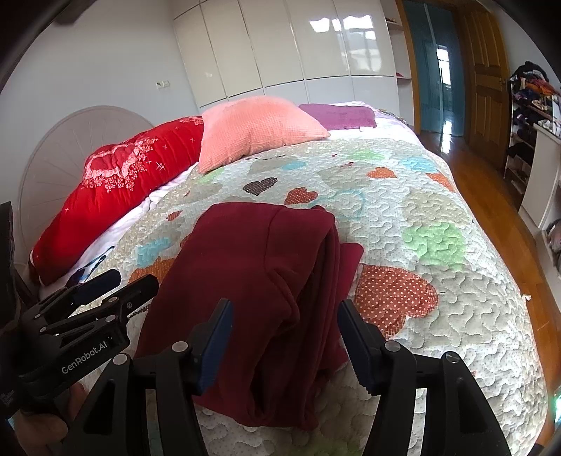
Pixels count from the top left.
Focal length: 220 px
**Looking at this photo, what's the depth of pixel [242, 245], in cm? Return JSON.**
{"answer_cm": 21.1}

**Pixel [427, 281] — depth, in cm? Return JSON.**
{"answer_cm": 19.3}

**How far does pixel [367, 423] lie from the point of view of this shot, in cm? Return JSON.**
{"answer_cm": 11.7}

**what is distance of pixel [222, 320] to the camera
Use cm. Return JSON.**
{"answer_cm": 9.8}

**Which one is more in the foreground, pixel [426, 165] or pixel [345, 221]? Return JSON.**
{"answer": "pixel [345, 221]"}

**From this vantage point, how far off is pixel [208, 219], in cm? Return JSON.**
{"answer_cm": 26.6}

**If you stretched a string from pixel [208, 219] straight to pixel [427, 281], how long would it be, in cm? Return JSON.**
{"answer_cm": 27.3}

